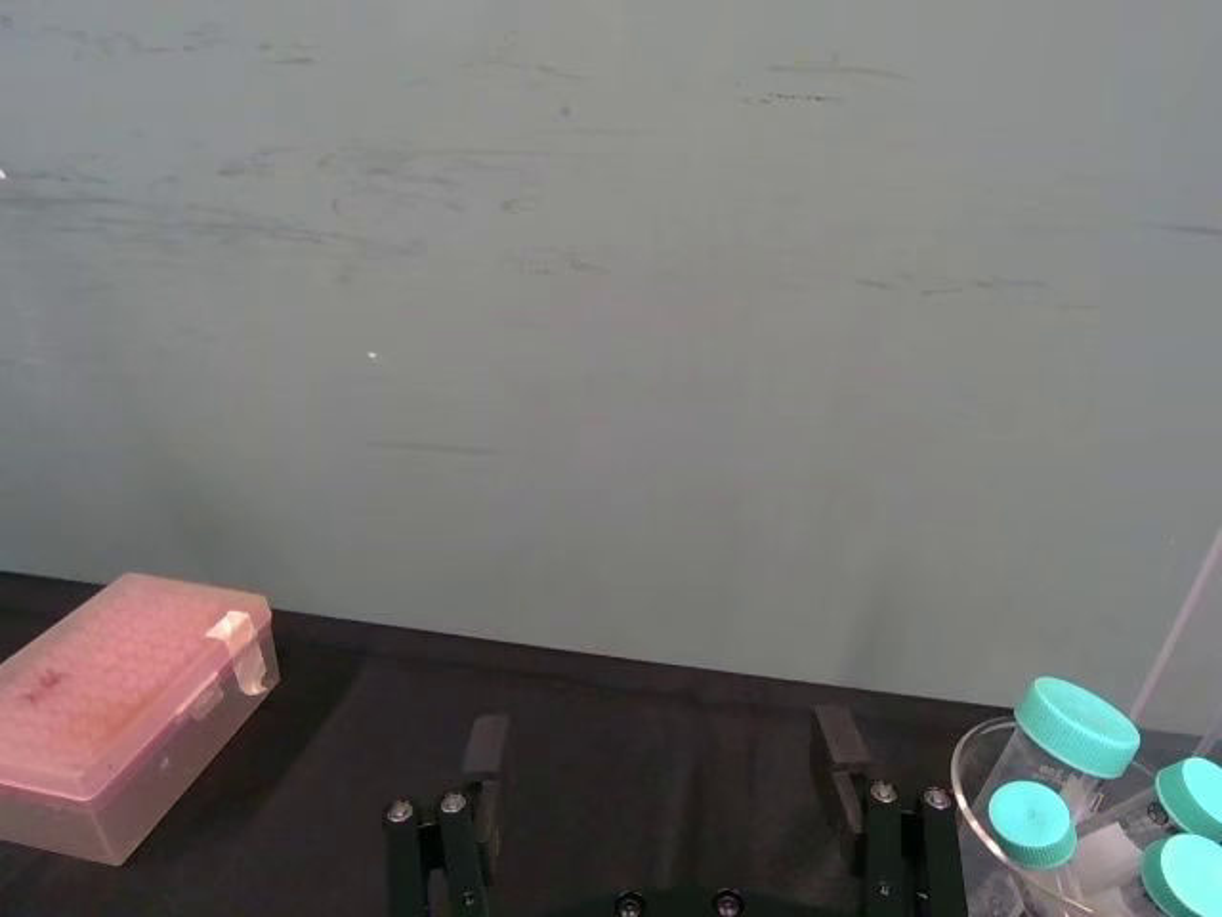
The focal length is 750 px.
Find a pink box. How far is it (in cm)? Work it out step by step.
Location: (125, 698)
Endpoints: (38, 636), (197, 774)
Size in pixels = √((197 - 38)² + (774 - 636)²) = 211 px
Actual size ≈ 9.6 cm
Distance = focal length × actual size / size in pixels = 750 × 9.6 / 211 = 34.1 cm
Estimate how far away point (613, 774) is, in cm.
35.3
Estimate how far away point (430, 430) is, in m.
0.696
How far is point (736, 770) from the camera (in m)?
0.357
